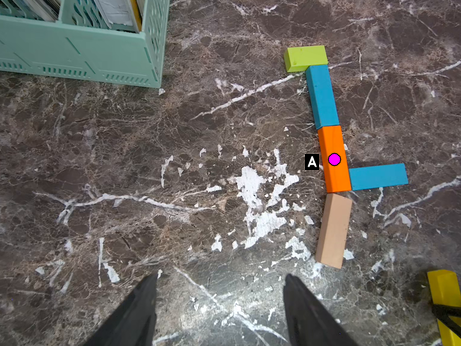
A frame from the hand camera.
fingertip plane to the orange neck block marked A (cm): 20
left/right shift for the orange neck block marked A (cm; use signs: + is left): -16
